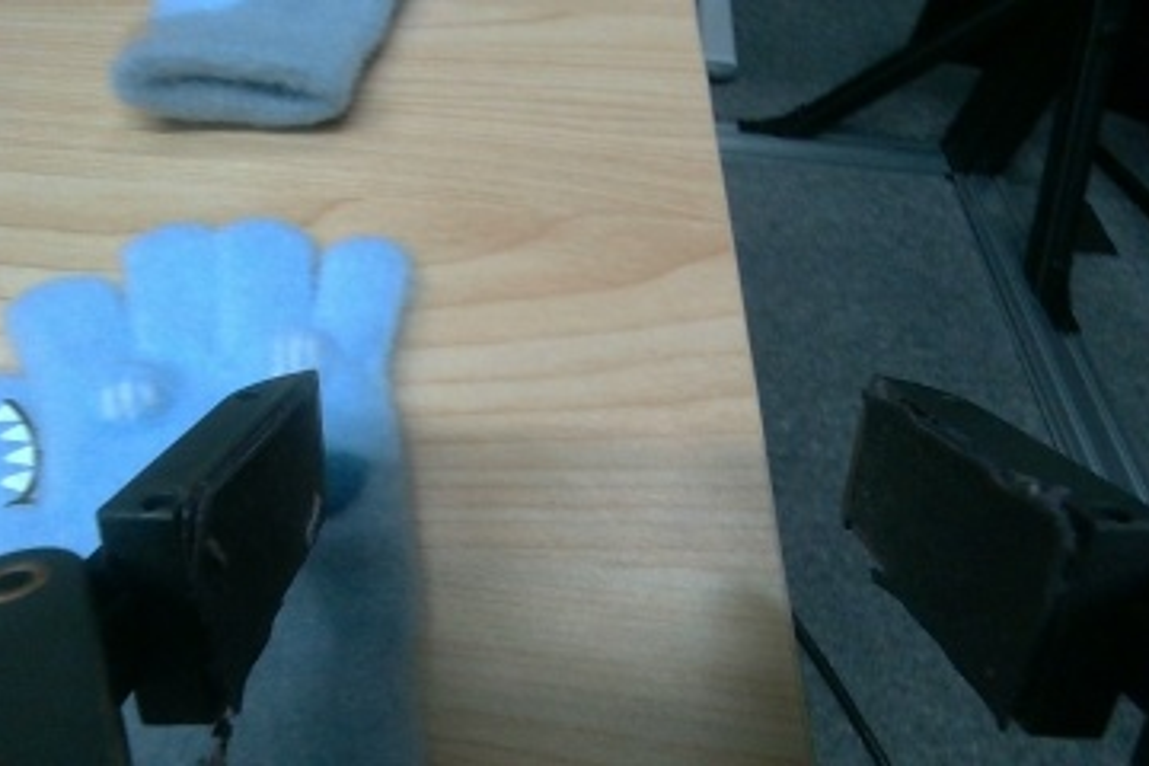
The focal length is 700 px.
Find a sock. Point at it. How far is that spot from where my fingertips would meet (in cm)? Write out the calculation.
Where the fingertips would meet: at (570, 422), depth ≈ 11.2 cm
Sock: at (250, 62), depth ≈ 16.7 cm
Ahead = object depth - fingertip depth = 16.7 - 11.2 = 5.5 cm
Right of the fingertips ≈ -7.3 cm
Down from the fingertips ≈ -8.4 cm
Total distance = sqrt(ahead^2 + right^2 + down^2) = sqrt(5.5^2 + (-7.3)^2 + (-8.4)^2) = 12.4 cm
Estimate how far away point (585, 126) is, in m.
0.187
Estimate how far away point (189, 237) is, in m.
0.147
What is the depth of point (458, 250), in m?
0.157
